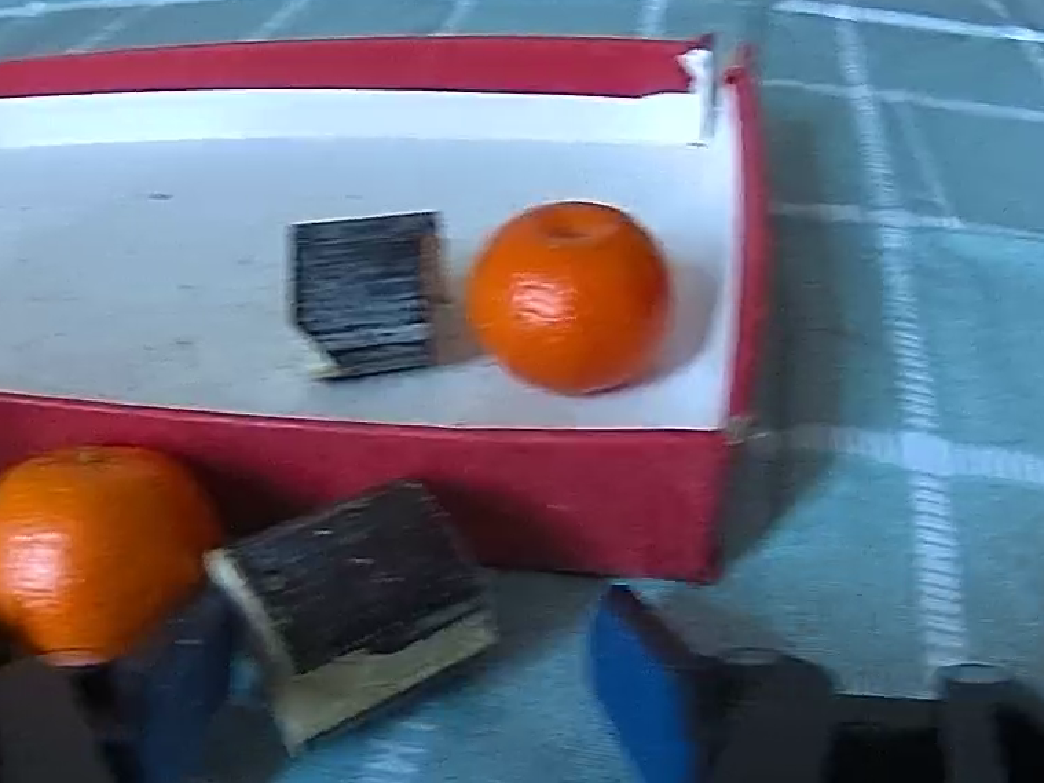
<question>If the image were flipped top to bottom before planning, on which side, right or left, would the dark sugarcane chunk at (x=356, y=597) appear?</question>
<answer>left</answer>
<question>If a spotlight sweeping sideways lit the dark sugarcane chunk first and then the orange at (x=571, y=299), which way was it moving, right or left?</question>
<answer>right</answer>
